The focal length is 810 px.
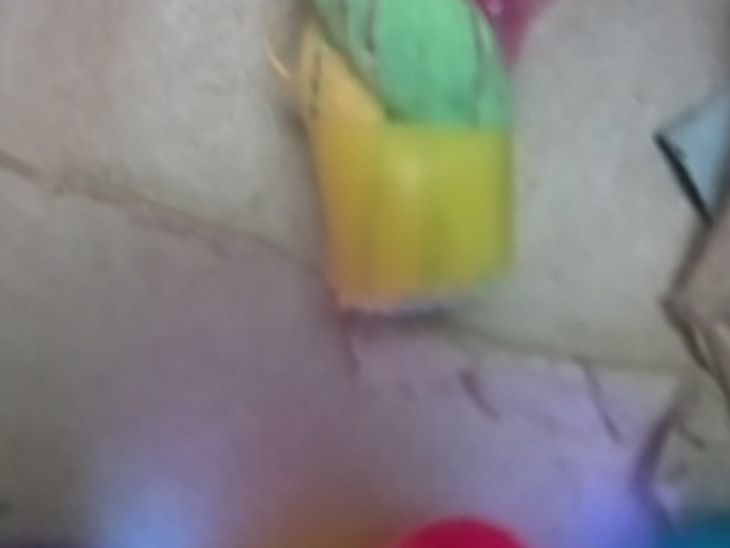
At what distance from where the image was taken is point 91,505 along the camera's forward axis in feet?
0.20

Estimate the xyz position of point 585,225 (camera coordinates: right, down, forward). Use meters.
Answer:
(0.017, -0.004, 0.064)

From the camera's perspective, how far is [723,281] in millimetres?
62

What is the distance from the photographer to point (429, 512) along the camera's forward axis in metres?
0.06

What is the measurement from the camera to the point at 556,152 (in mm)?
64

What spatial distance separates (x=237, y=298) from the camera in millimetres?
62

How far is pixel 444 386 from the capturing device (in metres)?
0.06

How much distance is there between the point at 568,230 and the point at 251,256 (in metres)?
0.03

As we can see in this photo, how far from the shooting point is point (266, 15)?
6.2 centimetres

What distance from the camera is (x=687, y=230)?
65 mm

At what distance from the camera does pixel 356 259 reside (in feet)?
0.17

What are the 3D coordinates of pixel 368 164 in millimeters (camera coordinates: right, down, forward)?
(0, -7, 49)

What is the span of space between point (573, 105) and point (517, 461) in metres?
0.03

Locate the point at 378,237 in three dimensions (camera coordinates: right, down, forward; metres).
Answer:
(0.001, -0.002, 0.050)

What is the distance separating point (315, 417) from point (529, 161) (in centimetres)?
2.6

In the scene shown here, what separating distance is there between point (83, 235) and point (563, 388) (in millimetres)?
39

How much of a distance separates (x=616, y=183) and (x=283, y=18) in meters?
0.03

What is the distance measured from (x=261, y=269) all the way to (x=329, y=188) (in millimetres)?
13
